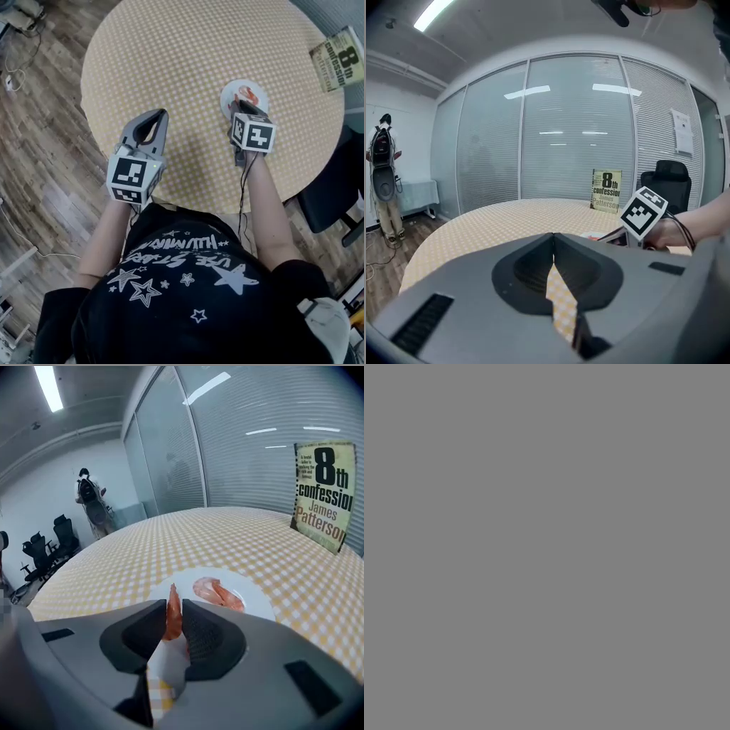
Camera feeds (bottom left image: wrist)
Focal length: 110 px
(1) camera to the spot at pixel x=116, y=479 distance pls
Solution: around 198.5 cm
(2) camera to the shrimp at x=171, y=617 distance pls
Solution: around 9.7 cm
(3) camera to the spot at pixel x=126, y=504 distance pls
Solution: around 229.3 cm
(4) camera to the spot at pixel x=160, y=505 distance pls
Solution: around 156.5 cm
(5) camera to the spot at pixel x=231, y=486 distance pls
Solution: around 63.5 cm
